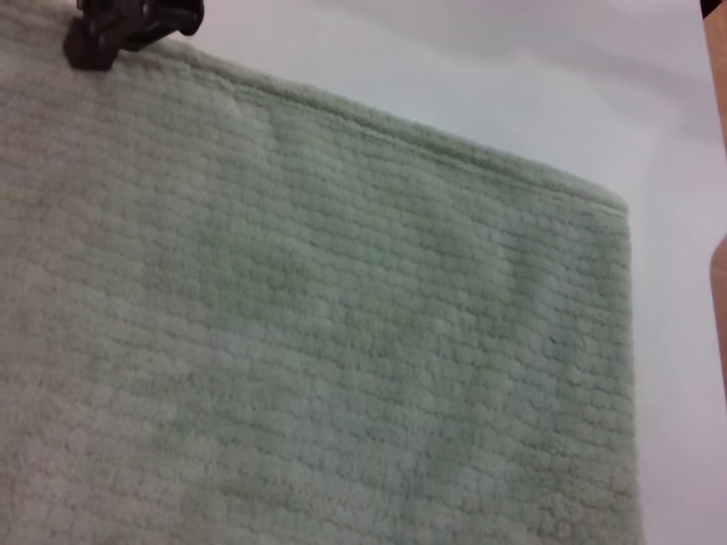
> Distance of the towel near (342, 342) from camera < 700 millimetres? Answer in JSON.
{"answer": true}
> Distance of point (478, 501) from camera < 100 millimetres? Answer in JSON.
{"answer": false}
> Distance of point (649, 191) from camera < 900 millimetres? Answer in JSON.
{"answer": true}
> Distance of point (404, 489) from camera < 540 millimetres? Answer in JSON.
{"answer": true}
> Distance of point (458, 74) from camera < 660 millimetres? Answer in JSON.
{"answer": true}
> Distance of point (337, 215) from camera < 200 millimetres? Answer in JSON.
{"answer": false}
